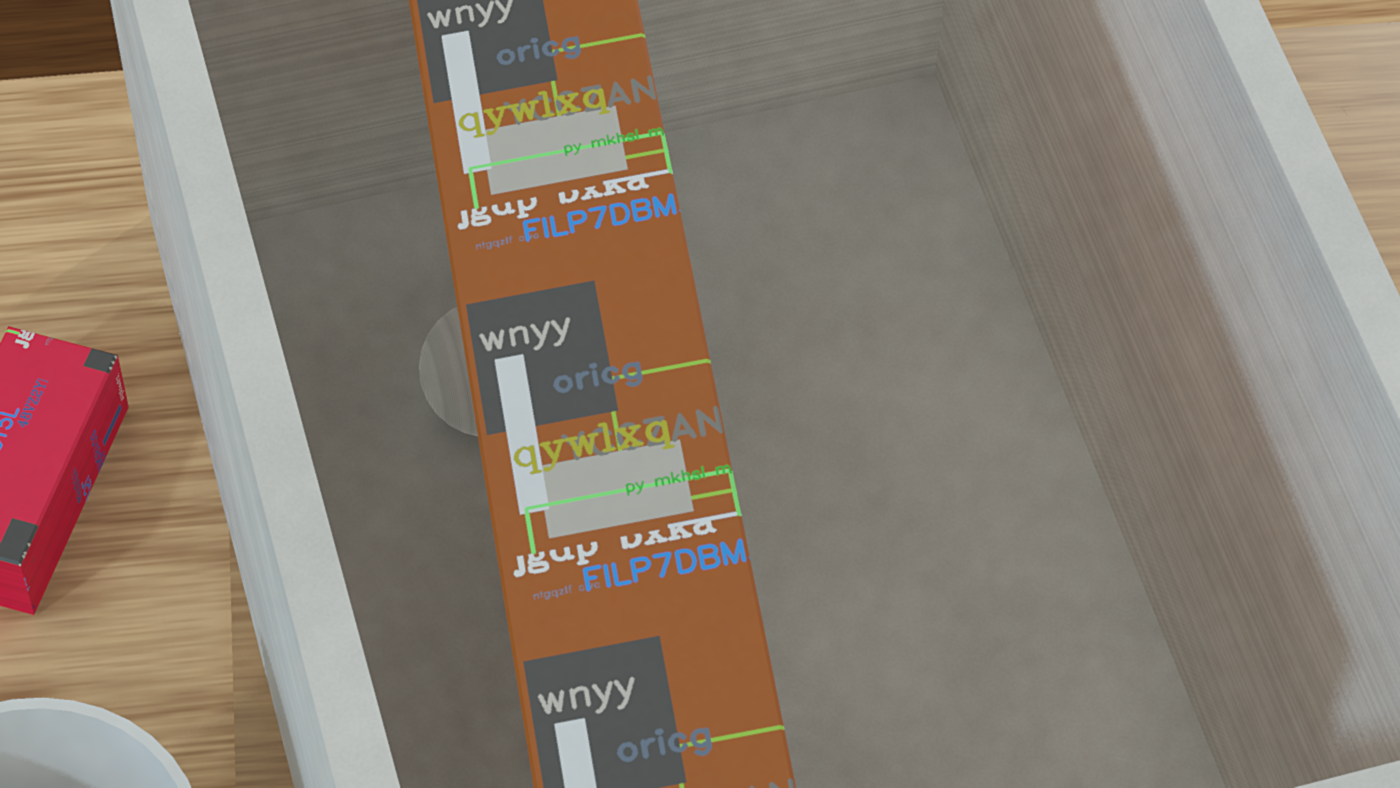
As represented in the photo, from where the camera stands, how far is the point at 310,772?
2.753ft

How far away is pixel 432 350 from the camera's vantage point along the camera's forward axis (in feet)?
3.312

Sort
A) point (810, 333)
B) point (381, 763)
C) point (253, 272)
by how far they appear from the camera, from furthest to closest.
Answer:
point (810, 333) → point (253, 272) → point (381, 763)

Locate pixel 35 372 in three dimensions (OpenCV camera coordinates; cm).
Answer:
(-19.0, -0.6, 100.9)

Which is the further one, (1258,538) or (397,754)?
(397,754)

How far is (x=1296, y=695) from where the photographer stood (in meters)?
0.898

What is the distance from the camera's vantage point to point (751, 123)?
43.16 inches

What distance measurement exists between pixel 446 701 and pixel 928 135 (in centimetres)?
24.5

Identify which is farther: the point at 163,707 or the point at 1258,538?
the point at 163,707

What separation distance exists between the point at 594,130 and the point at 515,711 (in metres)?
0.231

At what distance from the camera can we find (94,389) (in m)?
1.006

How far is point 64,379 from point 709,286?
194 mm

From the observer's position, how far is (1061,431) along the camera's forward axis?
103.8 cm

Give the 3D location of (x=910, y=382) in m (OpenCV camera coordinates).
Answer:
(0.062, -0.003, 1.046)

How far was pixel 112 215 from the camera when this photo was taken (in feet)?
3.528

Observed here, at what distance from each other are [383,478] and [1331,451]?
0.308 m

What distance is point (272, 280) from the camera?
3.478 feet

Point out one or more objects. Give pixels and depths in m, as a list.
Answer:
- box (49,451): 0.995 m
